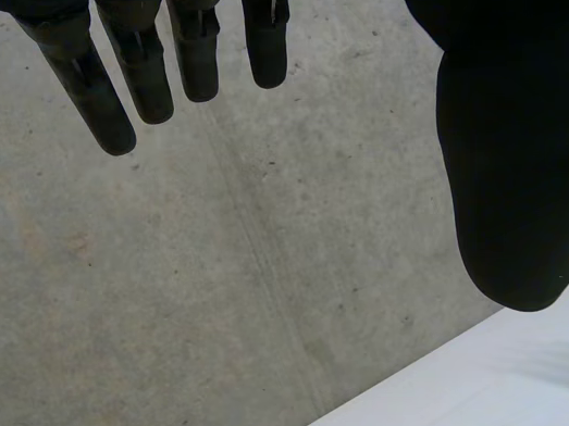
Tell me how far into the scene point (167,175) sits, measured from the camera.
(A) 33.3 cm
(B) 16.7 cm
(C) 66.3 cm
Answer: C
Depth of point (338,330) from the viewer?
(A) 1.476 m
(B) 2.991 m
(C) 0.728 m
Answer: C
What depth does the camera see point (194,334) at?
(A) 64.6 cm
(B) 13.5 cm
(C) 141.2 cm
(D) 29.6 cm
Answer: A
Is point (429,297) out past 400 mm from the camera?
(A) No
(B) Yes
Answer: B
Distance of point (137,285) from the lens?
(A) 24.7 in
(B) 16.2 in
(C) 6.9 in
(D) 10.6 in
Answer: A
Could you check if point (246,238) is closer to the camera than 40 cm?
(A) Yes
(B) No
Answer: B
